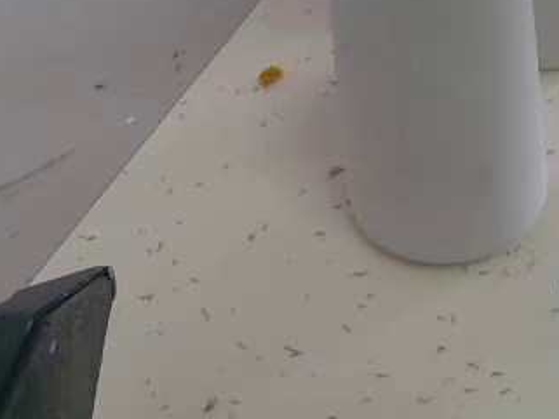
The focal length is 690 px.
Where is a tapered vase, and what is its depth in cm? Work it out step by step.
Location: (436, 65)
Opposite edges: (335, 62), (535, 43)
Size in pixels = √((535 - 335)² + (62 - 43)²) = 201 px
True size ≈ 6.5 cm
Distance = focal length × true size / size in pixels = 690 × 6.5 / 201 = 22.3 cm
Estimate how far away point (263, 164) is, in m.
0.336
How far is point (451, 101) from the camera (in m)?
0.219
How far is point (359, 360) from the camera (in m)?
0.264
